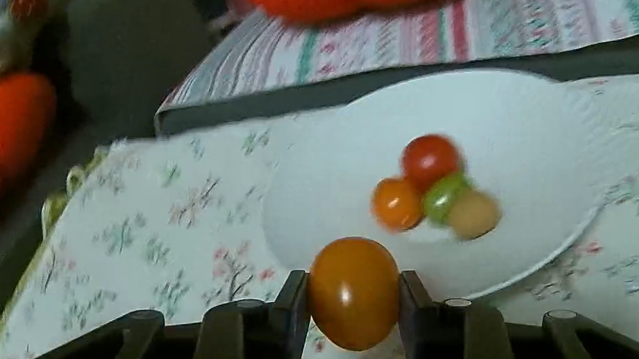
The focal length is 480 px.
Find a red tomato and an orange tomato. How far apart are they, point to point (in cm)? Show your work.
Red tomato: pixel (429, 157), depth ~ 28.7 cm
Orange tomato: pixel (397, 201), depth ~ 27.6 cm
Difference across the image ~ 3.3 cm
Depth difference = 28.7 - 27.6 = 1.1 cm
Total distance = sqrt(difference across the image**2 + depth difference**2) = sqrt(3.3**2 + 1.1**2) = 3.5 cm
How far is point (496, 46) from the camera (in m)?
0.377
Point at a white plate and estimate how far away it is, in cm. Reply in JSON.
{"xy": [529, 137], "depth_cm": 29.1}
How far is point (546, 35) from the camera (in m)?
0.366
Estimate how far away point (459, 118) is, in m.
0.333
